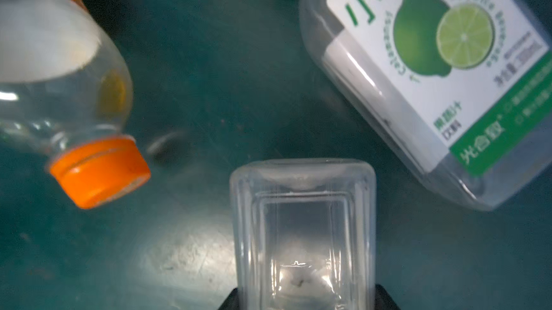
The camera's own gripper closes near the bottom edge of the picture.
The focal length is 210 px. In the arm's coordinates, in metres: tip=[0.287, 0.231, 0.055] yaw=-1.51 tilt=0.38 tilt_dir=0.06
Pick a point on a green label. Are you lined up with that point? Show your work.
Green label: at (545, 85)
Spot straight below the gripper: (299, 254)
Error right in the picture ≈ 0.100 m
Error up in the picture ≈ 0.084 m
Picture right, in the arm's axes = (cos(yaw), sin(yaw)) = (cos(-1.51), sin(-1.51)) = (0.061, -0.998)
Picture up, in the arm's axes = (-sin(yaw), cos(yaw)) = (0.998, 0.061)
Move = error right · picture right + error up · picture up = 0.100 · (0.061, -0.998) + 0.084 · (0.998, 0.061) = (0.090, -0.095) m
Goal = tip + move = (0.287, 0.231) + (0.090, -0.095) = (0.377, 0.136) m
Length of the move = √(0.090² + (-0.095)²) = 0.131 m
Lined up (within 0.02 m)? 0.131 ≥ 0.02, so no
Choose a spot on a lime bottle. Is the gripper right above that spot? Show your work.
Lime bottle: at (455, 74)
Spot straight below the gripper: (299, 254)
Error right in the picture ≈ 0.063 m
Error up in the picture ≈ 0.088 m
Picture right, in the arm's axes = (cos(yaw), sin(yaw)) = (cos(-1.51), sin(-1.51)) = (0.061, -0.998)
Picture up, in the arm's axes = (-sin(yaw), cos(yaw)) = (0.998, 0.061)
Move = error right · picture right + error up · picture up = 0.063 · (0.061, -0.998) + 0.088 · (0.998, 0.061) = (0.092, -0.058) m
Goal = tip + move = (0.287, 0.231) + (0.092, -0.058) = (0.379, 0.173) m
Length of the move = √(0.092² + (-0.058)²) = 0.109 m
Lined up (within 0.02 m)? 0.109 ≥ 0.02, so no
